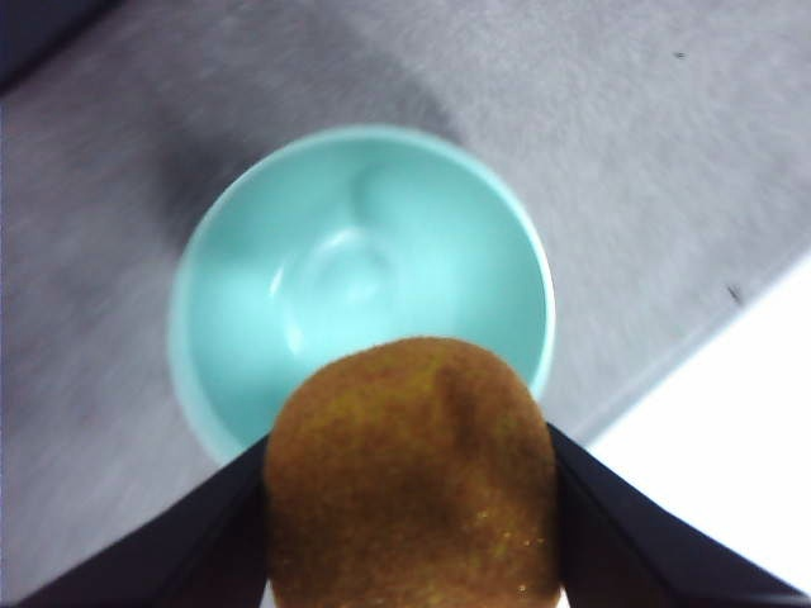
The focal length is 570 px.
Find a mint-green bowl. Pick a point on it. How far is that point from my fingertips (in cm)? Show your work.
Where the fingertips would meet: at (419, 442), depth ≈ 12.3 cm
Mint-green bowl: at (364, 237), depth ≈ 23.0 cm
Ahead = object depth - fingertip depth = 23.0 - 12.3 = 10.7 cm
Right of the fingertips ≈ -2.1 cm
Down from the fingertips ≈ -5.6 cm
Distance = √(ahead² + right² + down²) = √(10.7² + (-2.1)² + (-5.6)²) = 12.3 cm
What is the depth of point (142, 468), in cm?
23.2
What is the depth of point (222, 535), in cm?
8.5
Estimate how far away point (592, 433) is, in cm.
26.5
